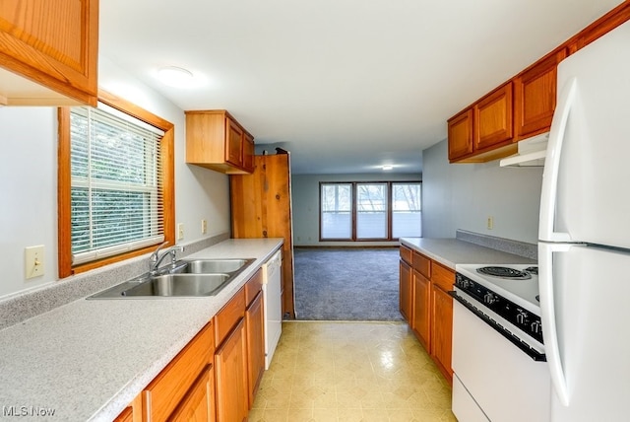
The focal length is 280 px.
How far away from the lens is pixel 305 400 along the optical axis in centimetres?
188

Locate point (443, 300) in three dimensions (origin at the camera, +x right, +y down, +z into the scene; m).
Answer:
(0.90, 0.62, 1.96)

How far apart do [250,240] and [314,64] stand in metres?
2.01

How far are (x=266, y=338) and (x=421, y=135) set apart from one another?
8.76 ft

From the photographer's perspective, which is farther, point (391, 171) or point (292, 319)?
point (391, 171)

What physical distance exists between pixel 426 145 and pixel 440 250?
6.59ft

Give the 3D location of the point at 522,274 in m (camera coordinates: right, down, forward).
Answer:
(1.15, 0.35, 1.55)

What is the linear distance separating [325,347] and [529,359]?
176 centimetres

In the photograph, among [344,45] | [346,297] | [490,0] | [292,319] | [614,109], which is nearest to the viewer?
[614,109]

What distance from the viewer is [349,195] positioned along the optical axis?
7871 mm

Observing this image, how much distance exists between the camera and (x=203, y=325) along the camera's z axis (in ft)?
3.45

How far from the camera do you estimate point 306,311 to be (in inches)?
134

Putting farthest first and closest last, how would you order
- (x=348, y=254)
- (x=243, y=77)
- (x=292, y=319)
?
(x=348, y=254) → (x=292, y=319) → (x=243, y=77)

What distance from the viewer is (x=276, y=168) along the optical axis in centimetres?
317

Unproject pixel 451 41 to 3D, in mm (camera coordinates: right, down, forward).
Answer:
(646, -800, 1331)

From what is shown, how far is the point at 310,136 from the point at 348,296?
2.21 meters

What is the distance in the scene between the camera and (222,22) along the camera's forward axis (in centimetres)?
117

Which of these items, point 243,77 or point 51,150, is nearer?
point 51,150

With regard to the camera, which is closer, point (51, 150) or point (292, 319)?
point (51, 150)

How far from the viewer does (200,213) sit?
2.50 metres

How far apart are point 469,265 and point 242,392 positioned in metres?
1.51

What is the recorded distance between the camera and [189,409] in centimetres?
96

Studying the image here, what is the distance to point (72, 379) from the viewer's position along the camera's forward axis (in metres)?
0.66
